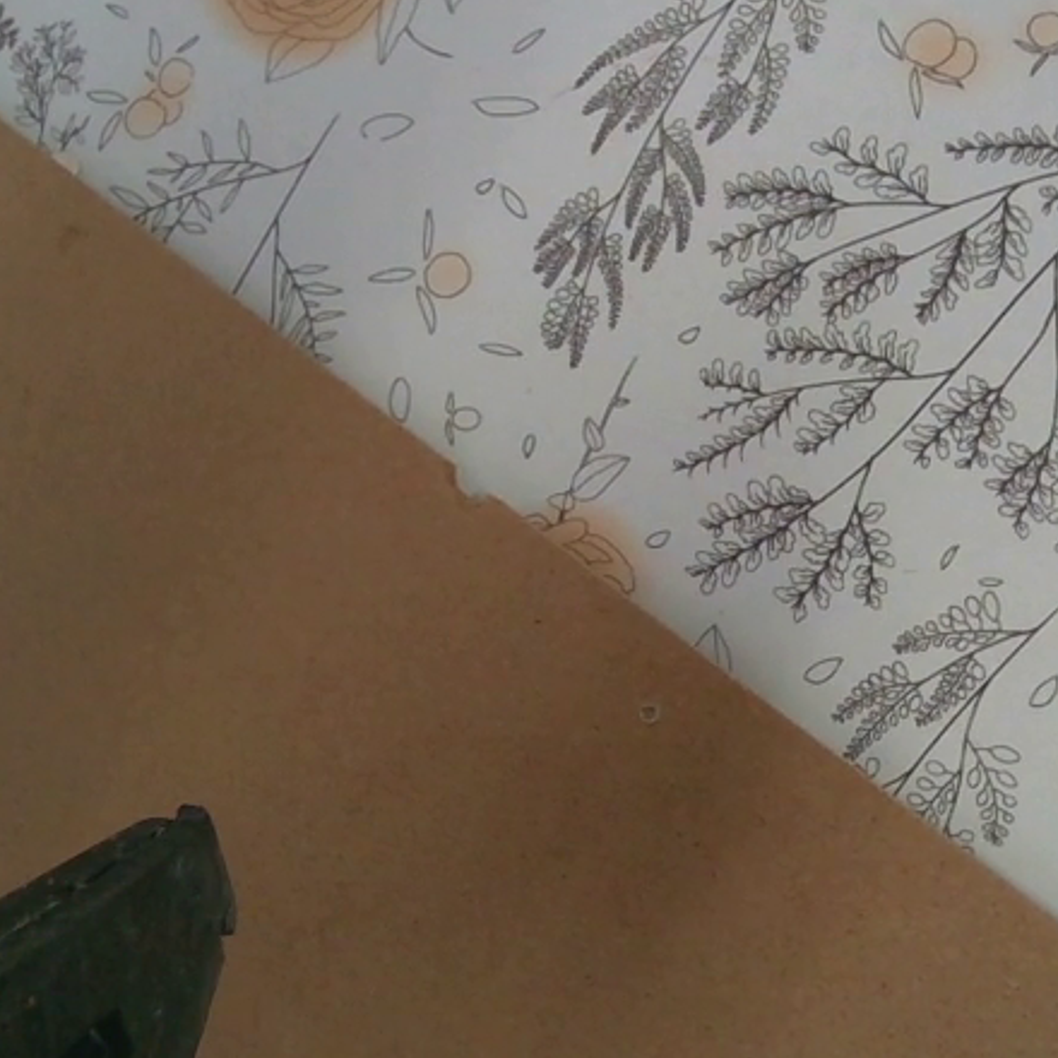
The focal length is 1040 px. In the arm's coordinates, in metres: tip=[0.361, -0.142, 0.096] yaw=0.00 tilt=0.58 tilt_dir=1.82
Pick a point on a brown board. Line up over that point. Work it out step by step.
Brown board: at (82, 580)
Where the gripper would land: (786, 753)
Gap right in the image ≈ -0.137 m
Gap up in the image ≈ 0.032 m
Image right, in the arm's axes = (cos(yaw), sin(yaw)) = (cos(0.00), sin(0.00)) = (1.000, 0.000)
Image up, in the arm's axes = (-sin(yaw), cos(yaw)) = (0.000, 1.000)
Move = gap right * image right + gap up * image up = -0.137 * (1.000, 0.000) + 0.032 * (0.000, 1.000) = (-0.137, 0.032) m
Target = tip + move = (0.361, -0.142) + (-0.137, 0.032) = (0.224, -0.110) m
Length of the move = sqrt((-0.137)^2 + 0.032^2) = 0.141 m
Lined up to begin with (within 0.02 m)? 0.141 >= 0.02, so no
